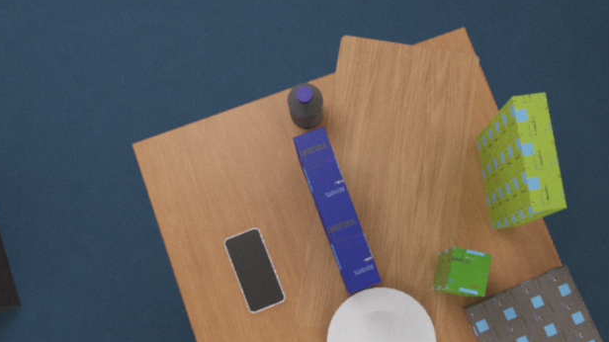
- I'd like the distance from the camera to the box @ 520,163.
- 3.8 ft
- is the bottle @ 305,106 closer than 3.6 ft to the camera
(yes/no)
- no
- camera to the point at 263,265 distance pls
- 4.7 ft
